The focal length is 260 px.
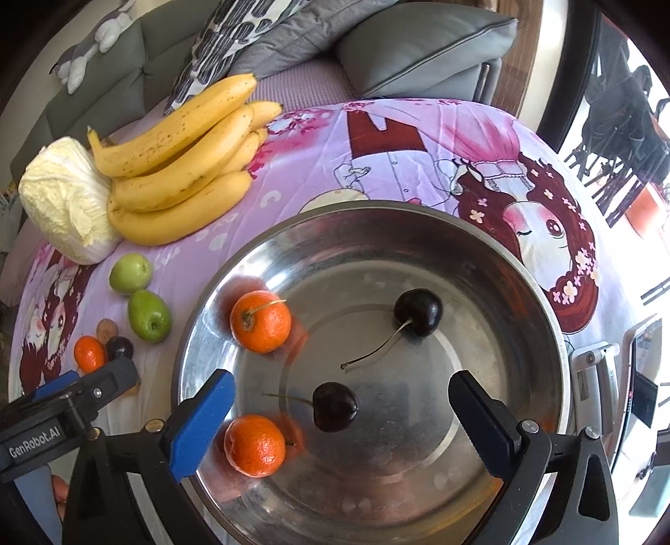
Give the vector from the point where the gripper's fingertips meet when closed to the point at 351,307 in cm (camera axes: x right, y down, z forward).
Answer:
(0.7, -2.9, 3.8)

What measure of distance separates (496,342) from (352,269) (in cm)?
10.9

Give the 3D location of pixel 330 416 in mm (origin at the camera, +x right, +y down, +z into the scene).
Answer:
(-5, 63, 124)

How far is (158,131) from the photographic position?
148mm

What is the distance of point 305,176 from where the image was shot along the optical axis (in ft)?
0.730

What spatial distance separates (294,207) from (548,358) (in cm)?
21.5

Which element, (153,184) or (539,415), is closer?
(539,415)

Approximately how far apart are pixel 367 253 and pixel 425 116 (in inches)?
9.16

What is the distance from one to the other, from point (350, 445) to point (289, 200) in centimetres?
19.3

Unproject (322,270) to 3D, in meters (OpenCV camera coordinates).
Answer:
(-0.012, -0.017, 0.175)

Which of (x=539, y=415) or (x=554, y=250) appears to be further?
(x=554, y=250)

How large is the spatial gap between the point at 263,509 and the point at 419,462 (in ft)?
0.323

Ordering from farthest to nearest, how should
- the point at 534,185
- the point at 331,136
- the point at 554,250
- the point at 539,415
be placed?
1. the point at 331,136
2. the point at 534,185
3. the point at 554,250
4. the point at 539,415

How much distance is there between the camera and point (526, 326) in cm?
12.7

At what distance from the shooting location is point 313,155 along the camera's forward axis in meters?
0.236

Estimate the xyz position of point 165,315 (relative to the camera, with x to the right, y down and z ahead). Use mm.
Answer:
(-130, 15, 161)

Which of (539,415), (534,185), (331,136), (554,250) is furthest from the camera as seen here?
(331,136)

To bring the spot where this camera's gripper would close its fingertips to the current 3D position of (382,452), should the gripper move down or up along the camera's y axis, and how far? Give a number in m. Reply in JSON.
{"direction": "down", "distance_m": 0.055}

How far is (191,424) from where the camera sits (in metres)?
0.067

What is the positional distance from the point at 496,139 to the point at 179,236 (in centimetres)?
36.5

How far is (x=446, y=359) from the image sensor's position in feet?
0.480

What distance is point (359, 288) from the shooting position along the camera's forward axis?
171mm

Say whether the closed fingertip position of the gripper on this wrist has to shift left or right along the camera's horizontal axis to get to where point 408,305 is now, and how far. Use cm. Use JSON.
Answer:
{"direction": "right", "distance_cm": 3.8}

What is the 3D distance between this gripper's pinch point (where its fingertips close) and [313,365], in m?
0.031

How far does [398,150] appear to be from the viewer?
0.747ft

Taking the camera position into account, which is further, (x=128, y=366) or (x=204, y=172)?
(x=204, y=172)

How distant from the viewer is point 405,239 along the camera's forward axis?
165 mm
